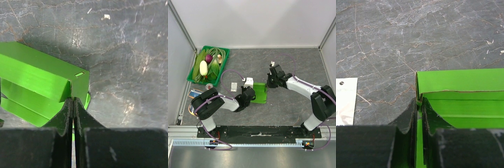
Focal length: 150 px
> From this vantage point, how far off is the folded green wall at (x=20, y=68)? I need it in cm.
14.0
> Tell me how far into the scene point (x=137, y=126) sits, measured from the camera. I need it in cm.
21.5
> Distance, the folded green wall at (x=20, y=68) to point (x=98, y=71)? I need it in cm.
10.4
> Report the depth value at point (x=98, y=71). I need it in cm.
20.4
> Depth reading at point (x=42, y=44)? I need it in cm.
21.3
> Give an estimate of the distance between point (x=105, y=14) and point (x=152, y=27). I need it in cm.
5.7
